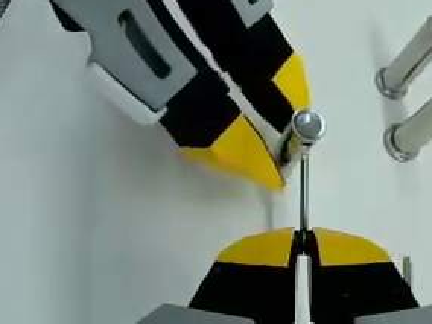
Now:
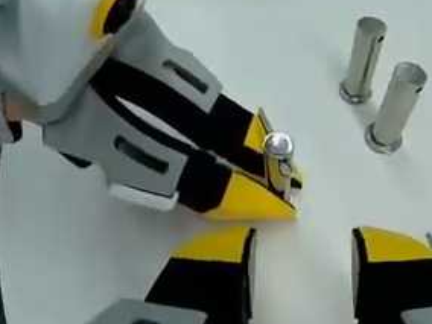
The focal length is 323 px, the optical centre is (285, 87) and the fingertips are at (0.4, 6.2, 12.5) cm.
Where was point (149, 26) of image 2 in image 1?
out of view
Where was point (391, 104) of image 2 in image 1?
[426, 115]
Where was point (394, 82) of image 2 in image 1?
out of view
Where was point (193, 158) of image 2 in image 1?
[203, 77]
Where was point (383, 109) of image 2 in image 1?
[416, 116]
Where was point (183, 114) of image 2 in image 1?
[215, 20]
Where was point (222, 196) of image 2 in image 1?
[215, 138]
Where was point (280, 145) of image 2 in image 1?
[311, 125]
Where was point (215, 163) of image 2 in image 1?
[225, 94]
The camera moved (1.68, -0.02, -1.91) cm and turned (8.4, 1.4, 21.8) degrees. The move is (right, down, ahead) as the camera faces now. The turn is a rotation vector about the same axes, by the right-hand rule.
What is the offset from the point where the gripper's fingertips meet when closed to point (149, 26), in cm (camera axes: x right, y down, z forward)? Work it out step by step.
Match in image 1: out of view, so can't triangulate
Estimated depth ≈ 15.4 cm
Right of the camera ≈ -7.0 cm
Down from the camera ≈ -3.1 cm
Offset = (right, down, depth) − fingertips = (-7.0, -3.1, 15.4) − (0.4, 6.2, 12.5) = (-7.4, -9.3, 2.9) cm
If I closed now, would that point be between the fingertips? no
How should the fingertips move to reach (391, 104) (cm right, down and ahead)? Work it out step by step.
Match in image 1: (426, 115)
Lens distortion: too large to triangulate
Estimated depth ≈ 18.3 cm
Right of the camera ≈ 6.2 cm
Down from the camera ≈ 1.0 cm
Offset = (right, down, depth) − fingertips = (6.2, 1.0, 18.3) − (0.4, 6.2, 12.5) = (5.8, -5.2, 5.8) cm
If I closed now, would that point be between the fingertips? no
